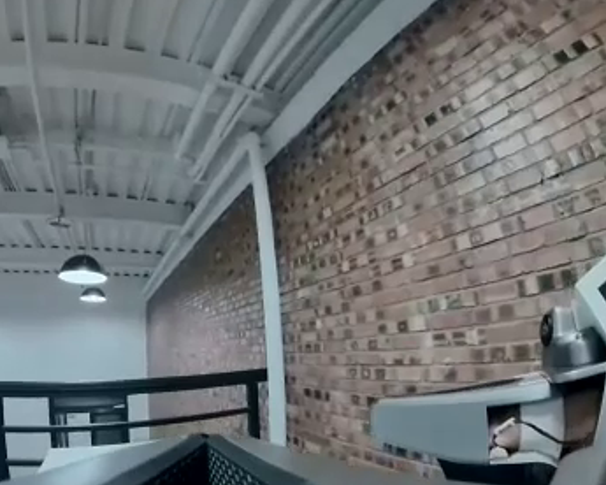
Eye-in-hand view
Query: Is point [16, 343] or point [280, 208] the nearer one? Format: JSON
Result: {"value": "point [280, 208]"}
Query: What's the distance to point [364, 122] from the camera position? I need it in meters. Format: JSON
Result: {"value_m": 1.34}
Query: How far from point [6, 303] is point [280, 208]? I need it in meters. Format: JSON
Result: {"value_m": 6.00}
